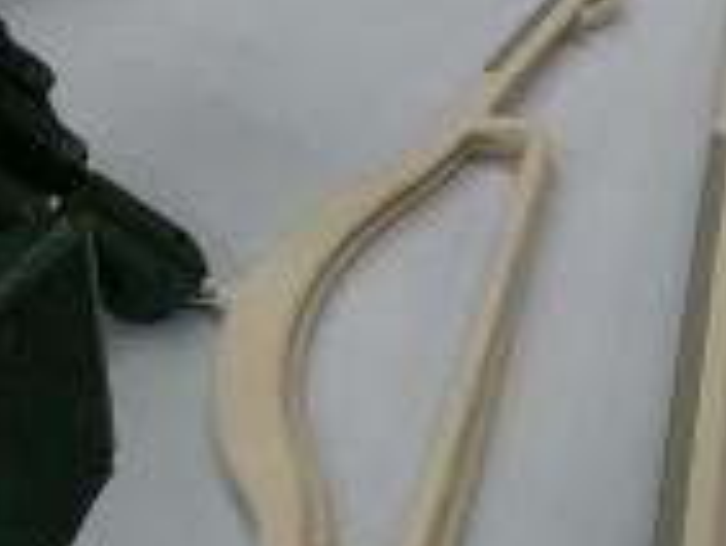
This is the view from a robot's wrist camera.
Input: Give the depth of point (486, 378) relative to the camera. Report lengths in mm. Leave out the unit.
Output: 270
Input: How far off is point (157, 543) from whoever took this picture? Report lengths in mm. Leave out the unit.
Output: 256
Input: Estimate the distance between the camera and point (326, 110). Report lengths in mm. Leave out the unit.
Output: 368
Input: What is the depth value of point (702, 105)? Report lengths in mm. Leave out the unit.
Output: 334
Input: Range to point (146, 445)? Report lengths in mm. Leave out the unit.
Output: 278
Input: distance from camera to point (404, 18)? Report lengths in mm. Leave out the unit.
Output: 402
Input: What's the spatial distance between point (404, 18) and point (605, 48)? Report lengths in mm. Leave out the unit.
Output: 78
Input: Depth reading at point (605, 48)? Report lengths in mm. Leave out the unit.
Output: 365
